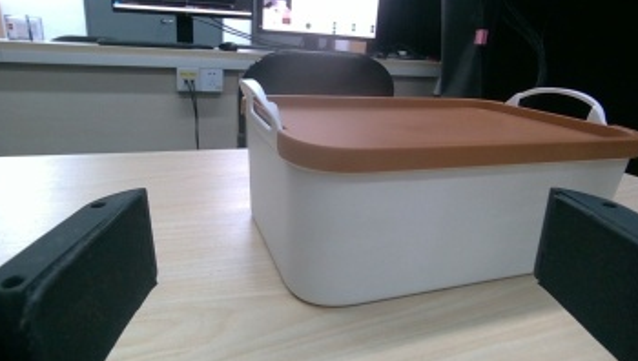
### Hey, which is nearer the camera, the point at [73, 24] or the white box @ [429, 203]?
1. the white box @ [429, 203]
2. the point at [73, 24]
1.

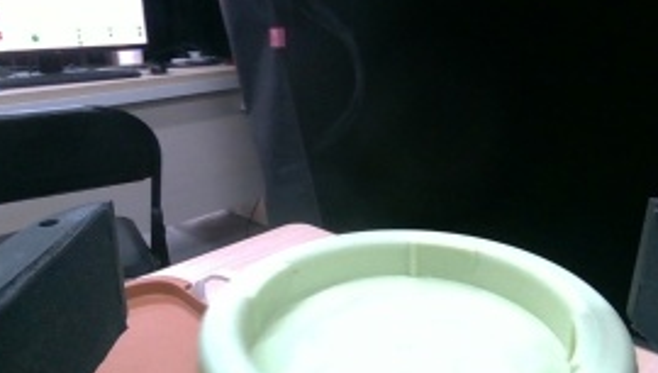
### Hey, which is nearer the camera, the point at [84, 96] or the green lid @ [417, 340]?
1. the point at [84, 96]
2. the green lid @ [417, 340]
2.

